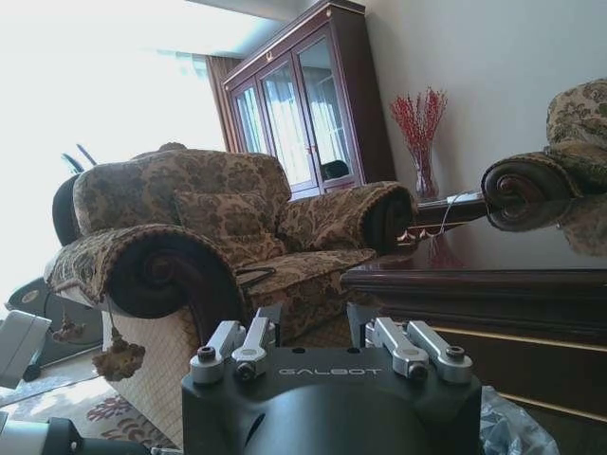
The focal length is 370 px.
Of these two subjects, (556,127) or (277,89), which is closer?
(556,127)

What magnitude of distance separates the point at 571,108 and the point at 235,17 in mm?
2529

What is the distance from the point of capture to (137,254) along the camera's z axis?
812 mm

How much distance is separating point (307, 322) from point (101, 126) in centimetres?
287.3

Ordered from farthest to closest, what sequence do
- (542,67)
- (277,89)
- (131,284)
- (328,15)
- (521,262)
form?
(277,89), (328,15), (542,67), (131,284), (521,262)

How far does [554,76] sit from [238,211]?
1.945m

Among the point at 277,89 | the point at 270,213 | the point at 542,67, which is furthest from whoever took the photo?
the point at 277,89

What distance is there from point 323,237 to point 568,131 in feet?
4.551

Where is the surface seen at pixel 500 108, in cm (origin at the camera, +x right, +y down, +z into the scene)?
(127.0, -77.0, 230.3)

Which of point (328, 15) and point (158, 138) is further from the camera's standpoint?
point (158, 138)

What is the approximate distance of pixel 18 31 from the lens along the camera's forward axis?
2727 millimetres

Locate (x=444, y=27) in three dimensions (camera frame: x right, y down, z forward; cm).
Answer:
(98.2, -136.5, 245.9)

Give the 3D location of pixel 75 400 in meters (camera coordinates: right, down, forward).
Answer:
(-0.968, 0.739, 1.597)

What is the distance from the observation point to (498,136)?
7.680ft

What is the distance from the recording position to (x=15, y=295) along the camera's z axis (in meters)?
1.980

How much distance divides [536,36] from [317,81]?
145.2cm

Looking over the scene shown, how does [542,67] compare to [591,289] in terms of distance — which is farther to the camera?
[542,67]

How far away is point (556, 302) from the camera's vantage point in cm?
44.3

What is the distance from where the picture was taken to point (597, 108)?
1.730 meters

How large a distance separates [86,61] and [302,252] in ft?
9.036

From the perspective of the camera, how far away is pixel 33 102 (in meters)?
2.788

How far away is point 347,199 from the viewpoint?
150.8cm

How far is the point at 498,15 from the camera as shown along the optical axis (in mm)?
2211
